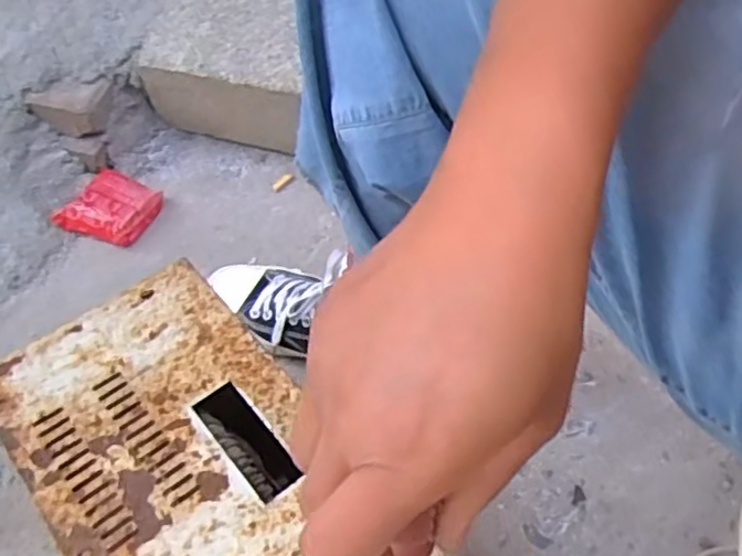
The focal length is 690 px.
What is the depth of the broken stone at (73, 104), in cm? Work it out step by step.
Endpoints: (24, 103), (111, 98)
Actual size ≈ 10.4 cm
Apparent size = √((111 - 24)² + (103 - 98)²) = 87 px
Depth = focal length × actual size / apparent size = 690 × 10.4 / 87 = 82.5 cm
